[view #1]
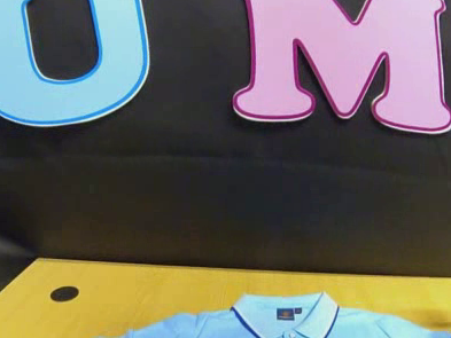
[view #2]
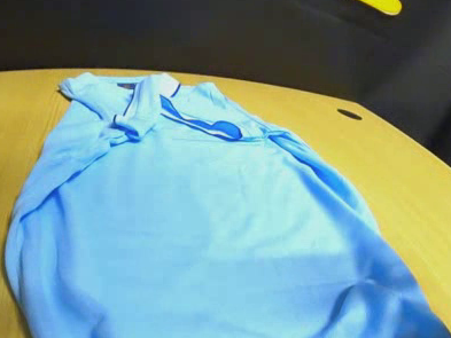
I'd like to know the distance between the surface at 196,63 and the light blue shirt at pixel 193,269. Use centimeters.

Around 58.7 centimeters

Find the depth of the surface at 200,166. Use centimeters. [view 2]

Around 34.1 centimeters

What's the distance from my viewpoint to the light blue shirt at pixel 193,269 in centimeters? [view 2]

Around 21.6 centimeters

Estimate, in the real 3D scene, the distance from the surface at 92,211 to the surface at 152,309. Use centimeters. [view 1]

Around 22.3 centimeters

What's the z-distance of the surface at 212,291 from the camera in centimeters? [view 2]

Around 20.3 centimeters

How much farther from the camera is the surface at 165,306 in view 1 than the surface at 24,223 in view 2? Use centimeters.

33.5 centimeters

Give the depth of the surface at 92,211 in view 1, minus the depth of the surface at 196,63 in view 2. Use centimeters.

-10.0 centimeters

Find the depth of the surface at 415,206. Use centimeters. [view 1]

Around 59.0 centimeters

